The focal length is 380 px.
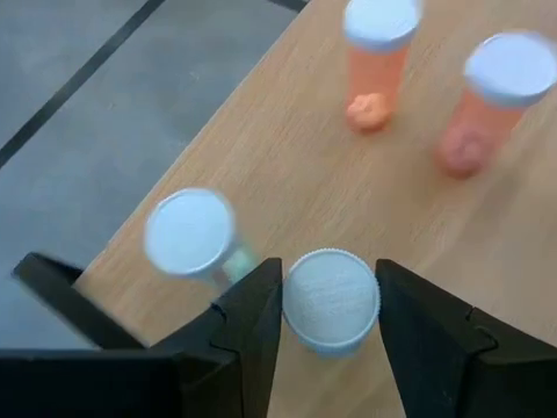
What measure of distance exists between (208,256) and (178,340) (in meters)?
0.040

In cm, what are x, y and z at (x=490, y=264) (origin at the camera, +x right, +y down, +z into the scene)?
(8.9, 2.3, 15.2)

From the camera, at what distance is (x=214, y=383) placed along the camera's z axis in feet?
0.141

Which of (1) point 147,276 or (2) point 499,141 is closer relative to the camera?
(2) point 499,141

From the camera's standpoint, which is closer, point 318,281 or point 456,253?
point 318,281

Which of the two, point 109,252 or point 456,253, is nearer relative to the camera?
point 456,253

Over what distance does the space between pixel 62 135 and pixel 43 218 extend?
8.06 inches

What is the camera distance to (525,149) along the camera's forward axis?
6.57 inches

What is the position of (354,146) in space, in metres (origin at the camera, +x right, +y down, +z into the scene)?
(0.037, -0.030, 0.180)

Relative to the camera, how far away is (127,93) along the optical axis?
0.910m

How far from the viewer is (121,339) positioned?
0.445 ft

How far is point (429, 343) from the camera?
7.1 cm

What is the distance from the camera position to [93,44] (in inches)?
38.55

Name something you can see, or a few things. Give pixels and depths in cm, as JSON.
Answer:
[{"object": "shelf", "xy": [416, 209], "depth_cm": 16.5}]

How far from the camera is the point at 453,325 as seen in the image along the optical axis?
6.6 cm

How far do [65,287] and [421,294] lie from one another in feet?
0.424

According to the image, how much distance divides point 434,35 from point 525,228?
0.367 ft

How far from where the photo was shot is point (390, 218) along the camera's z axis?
165mm
